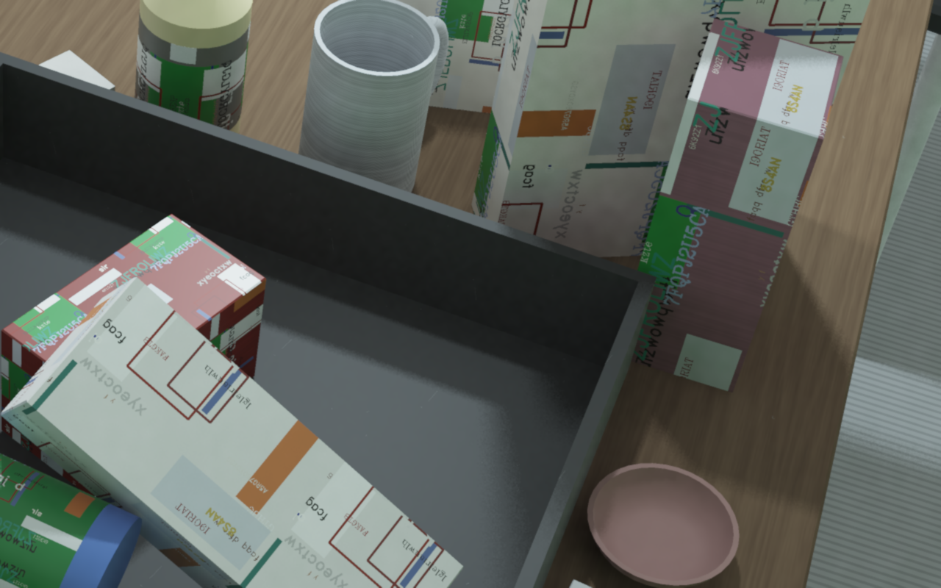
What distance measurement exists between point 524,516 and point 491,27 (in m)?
0.339

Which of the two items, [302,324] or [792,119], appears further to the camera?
[302,324]

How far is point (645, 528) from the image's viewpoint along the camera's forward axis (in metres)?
1.128

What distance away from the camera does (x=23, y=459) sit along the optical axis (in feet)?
3.602

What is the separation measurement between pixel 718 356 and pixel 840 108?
0.962ft

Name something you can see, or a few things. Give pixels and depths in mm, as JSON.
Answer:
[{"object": "mug", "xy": [368, 103], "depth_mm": 1212}, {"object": "box", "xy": [212, 460], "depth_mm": 940}]

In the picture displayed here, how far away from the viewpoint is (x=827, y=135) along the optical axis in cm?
139.6

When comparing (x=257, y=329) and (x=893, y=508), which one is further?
(x=893, y=508)

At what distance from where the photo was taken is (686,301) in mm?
1177

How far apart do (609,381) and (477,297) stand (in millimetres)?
132

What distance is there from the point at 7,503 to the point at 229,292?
209 mm

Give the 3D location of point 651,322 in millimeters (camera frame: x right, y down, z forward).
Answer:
(103, 16, 1195)

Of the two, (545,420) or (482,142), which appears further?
(482,142)

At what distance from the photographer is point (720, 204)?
1.125 meters

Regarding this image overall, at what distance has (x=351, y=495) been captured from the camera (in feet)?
3.153

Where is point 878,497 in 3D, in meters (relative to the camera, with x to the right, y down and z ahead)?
(0.416, 0.207, 2.153)

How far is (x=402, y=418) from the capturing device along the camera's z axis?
45.60 inches

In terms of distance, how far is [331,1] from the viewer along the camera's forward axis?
1416mm
